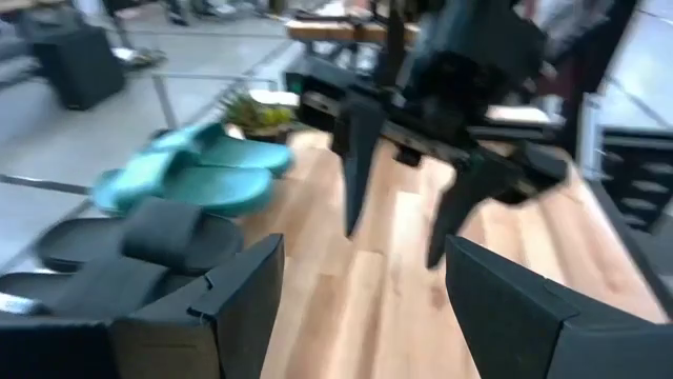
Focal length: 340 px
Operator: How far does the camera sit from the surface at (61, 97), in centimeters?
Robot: 298.9 centimeters.
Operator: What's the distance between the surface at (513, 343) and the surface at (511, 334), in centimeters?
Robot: They're about 0.2 centimeters apart.
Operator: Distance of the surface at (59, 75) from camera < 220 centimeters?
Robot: No
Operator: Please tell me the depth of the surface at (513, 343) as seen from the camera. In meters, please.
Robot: Roughly 0.071 meters from the viewpoint.
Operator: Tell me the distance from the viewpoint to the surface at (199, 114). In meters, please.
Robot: It's about 2.924 meters away.
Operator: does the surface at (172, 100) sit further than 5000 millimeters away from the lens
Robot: No
